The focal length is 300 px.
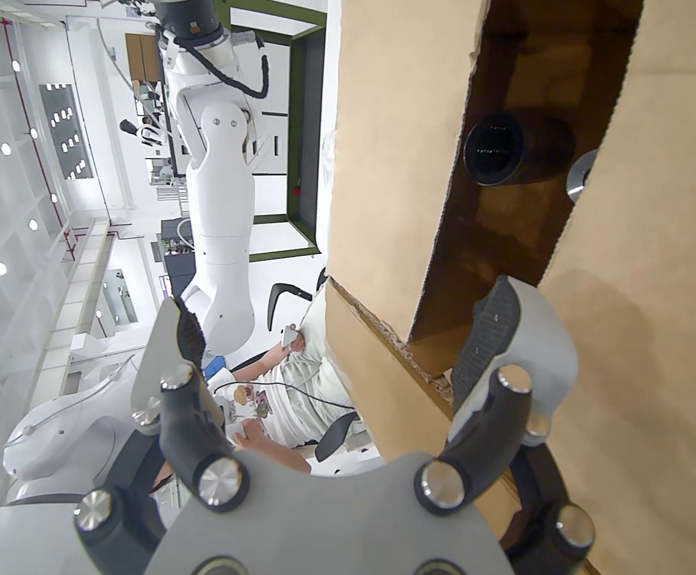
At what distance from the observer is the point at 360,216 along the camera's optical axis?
0.229m

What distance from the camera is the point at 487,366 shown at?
0.273 ft

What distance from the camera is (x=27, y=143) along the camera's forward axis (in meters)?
4.737

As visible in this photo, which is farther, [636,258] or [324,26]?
[324,26]

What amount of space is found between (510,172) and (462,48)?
0.104m

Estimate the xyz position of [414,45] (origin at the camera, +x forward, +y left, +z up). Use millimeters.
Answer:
(139, -33, 121)

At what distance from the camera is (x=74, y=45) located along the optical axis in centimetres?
417.4

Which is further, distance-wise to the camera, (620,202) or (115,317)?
(115,317)

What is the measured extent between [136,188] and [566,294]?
7.250m

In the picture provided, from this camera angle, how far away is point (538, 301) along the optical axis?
0.291ft

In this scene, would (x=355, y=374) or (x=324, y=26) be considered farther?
(x=324, y=26)

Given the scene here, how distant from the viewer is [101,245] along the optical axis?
17.972 feet

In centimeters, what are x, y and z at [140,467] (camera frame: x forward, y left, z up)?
(7.0, 5.2, -4.5)

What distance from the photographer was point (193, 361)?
0.097m

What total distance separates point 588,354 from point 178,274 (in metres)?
6.313

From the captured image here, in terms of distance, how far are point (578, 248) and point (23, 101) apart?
7.844 metres

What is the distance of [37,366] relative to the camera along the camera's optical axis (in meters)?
4.406

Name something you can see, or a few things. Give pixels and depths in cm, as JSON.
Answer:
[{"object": "dark cylinder", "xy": [516, 149], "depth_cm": 19.4}]
